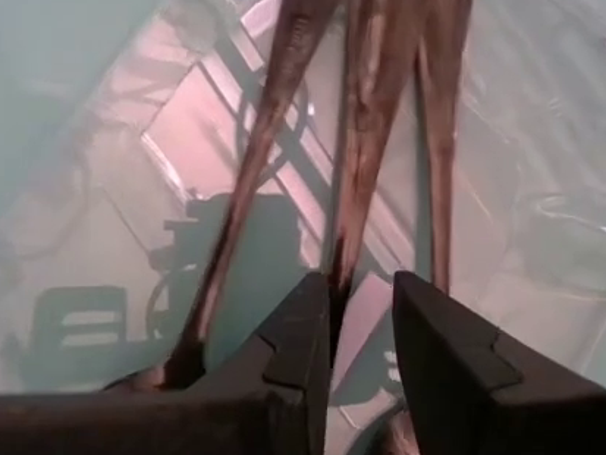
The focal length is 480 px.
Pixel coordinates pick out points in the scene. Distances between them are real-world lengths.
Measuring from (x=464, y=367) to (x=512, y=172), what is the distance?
8.7cm

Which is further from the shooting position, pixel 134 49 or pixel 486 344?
pixel 134 49

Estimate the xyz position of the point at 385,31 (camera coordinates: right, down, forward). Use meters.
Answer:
(0.022, -0.051, 0.122)

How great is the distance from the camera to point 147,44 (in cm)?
12.3

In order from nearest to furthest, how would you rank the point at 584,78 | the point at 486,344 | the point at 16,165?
1. the point at 486,344
2. the point at 16,165
3. the point at 584,78

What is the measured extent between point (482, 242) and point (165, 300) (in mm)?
88

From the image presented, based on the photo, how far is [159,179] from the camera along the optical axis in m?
0.12

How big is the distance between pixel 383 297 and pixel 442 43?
0.07 metres

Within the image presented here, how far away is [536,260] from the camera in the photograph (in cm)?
13.6

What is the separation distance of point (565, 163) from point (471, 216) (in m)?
0.03

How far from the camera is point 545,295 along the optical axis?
13.7 cm

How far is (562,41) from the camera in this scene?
140 mm

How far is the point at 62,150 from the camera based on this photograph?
0.12 meters

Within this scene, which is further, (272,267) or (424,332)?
(272,267)

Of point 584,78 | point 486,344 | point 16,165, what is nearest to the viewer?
point 486,344

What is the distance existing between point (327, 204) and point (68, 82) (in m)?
0.07

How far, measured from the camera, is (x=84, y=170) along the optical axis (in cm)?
11.9

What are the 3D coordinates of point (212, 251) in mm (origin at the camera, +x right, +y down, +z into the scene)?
(-24, 6, 123)

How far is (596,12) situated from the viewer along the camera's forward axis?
0.14 metres

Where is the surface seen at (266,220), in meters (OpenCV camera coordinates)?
(-0.010, -0.002, 0.125)

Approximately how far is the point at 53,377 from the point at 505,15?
0.16 m

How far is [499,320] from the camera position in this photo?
0.439 feet

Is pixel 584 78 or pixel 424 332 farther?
pixel 584 78
